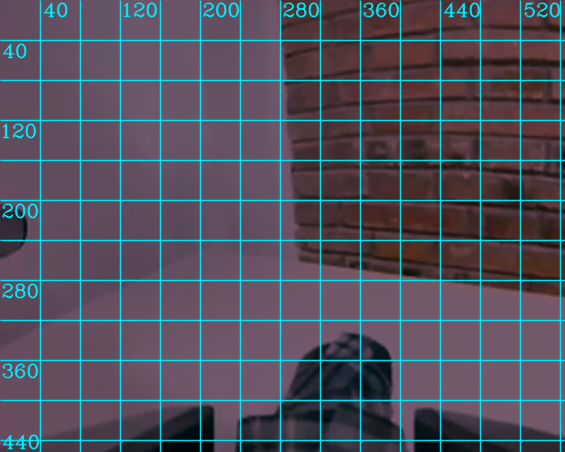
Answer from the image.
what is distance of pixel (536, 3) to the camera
0.359 metres
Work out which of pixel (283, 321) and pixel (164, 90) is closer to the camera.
Pixel (283, 321)
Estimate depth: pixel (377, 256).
0.611 metres
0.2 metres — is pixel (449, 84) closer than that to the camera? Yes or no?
No
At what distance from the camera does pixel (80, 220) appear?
0.474 metres
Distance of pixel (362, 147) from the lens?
0.576 metres
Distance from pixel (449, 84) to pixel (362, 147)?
0.188 metres
